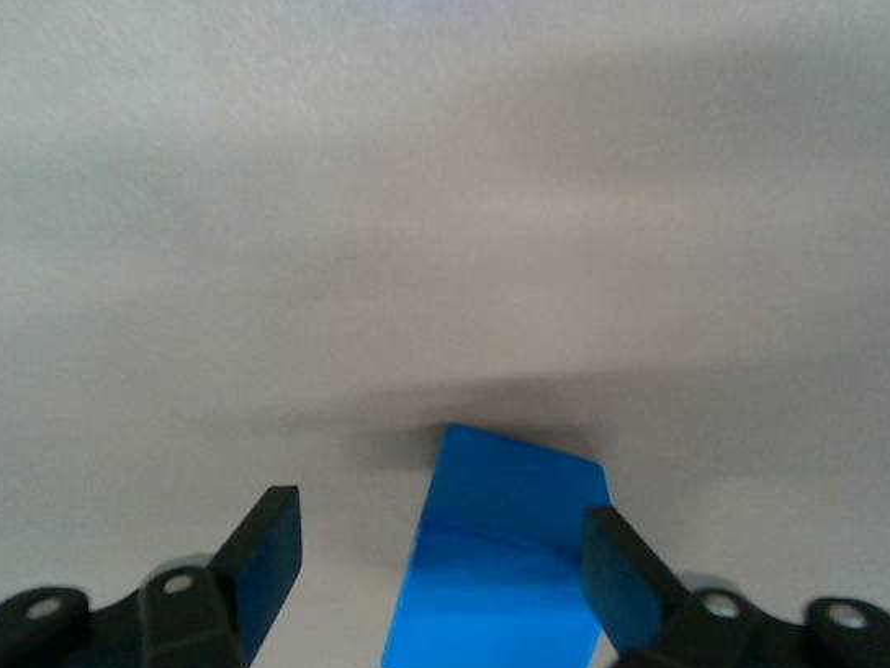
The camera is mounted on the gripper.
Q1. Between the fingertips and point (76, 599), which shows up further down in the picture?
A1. Point (76, 599).

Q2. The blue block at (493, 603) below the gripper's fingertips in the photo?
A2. Yes.

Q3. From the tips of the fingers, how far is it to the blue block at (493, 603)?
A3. Around 2.5 cm.

